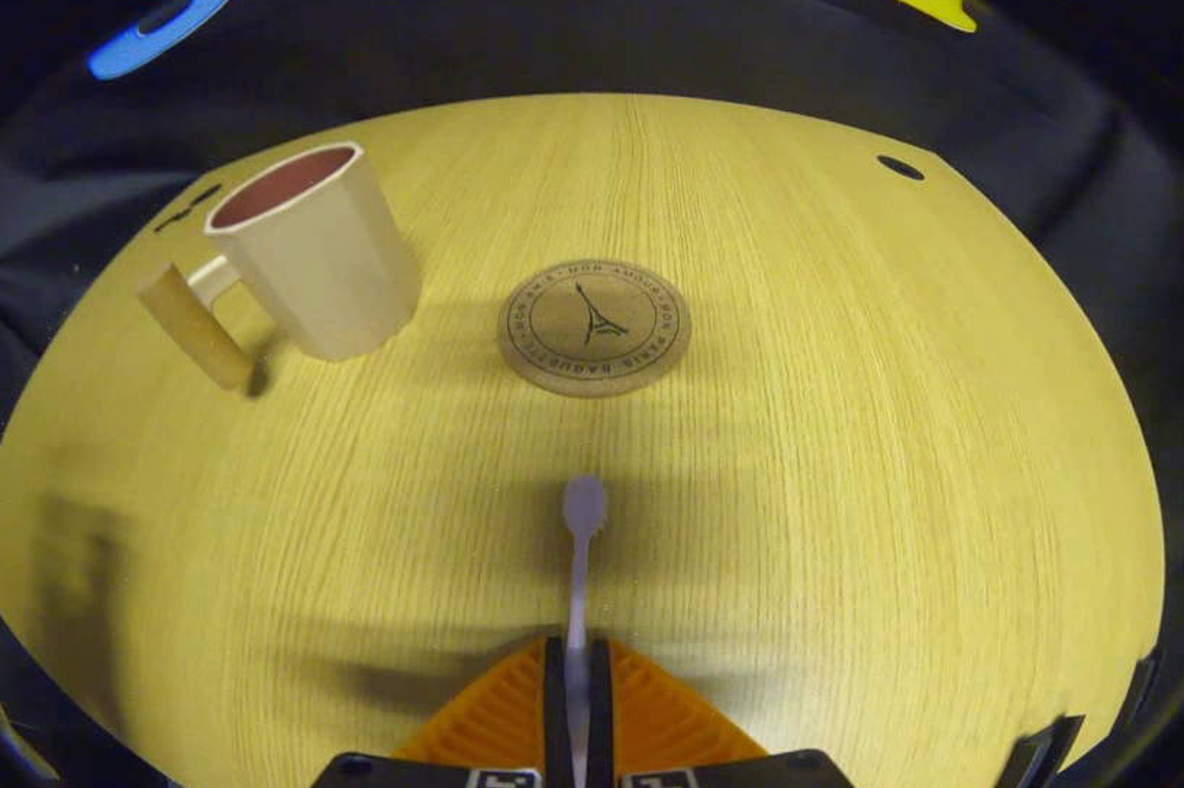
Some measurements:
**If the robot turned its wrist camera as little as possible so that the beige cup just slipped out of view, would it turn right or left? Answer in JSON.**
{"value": "right"}

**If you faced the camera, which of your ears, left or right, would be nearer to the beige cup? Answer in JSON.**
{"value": "right"}

